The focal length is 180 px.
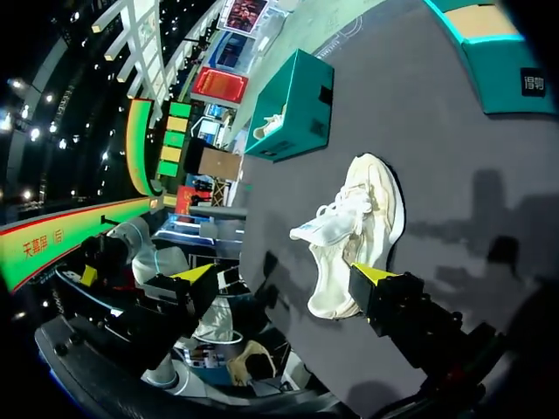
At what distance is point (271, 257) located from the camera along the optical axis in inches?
26.57

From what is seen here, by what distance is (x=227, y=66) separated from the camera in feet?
18.718

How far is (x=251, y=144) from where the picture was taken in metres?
0.728

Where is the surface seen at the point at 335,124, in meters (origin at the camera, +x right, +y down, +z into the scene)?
(0.140, -0.204, 0.453)

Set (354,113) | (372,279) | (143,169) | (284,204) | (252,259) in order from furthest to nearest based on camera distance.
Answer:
(143,169)
(252,259)
(284,204)
(354,113)
(372,279)

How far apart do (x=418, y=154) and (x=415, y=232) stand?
12.9 centimetres

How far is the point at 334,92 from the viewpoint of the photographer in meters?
0.469

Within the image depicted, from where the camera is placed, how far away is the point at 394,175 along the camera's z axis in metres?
0.285

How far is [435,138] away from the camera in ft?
0.691

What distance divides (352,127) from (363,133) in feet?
0.152

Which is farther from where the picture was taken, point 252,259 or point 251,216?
point 251,216

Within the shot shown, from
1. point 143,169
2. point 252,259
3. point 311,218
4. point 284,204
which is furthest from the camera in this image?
point 143,169

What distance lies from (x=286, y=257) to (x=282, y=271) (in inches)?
2.09

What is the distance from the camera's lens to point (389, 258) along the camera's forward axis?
26.7cm

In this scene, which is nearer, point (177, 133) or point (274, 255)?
point (274, 255)

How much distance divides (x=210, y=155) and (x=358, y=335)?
5003mm

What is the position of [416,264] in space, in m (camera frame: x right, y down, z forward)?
(0.204, 0.099, 0.219)

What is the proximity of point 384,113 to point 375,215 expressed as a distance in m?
0.222

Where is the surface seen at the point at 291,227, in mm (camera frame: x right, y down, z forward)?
(25, 84, 577)

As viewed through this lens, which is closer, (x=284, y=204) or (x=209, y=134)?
(x=284, y=204)

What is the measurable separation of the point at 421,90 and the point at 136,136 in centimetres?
753.4

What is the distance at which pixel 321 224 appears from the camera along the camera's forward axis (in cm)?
23.0

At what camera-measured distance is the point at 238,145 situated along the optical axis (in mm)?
5457
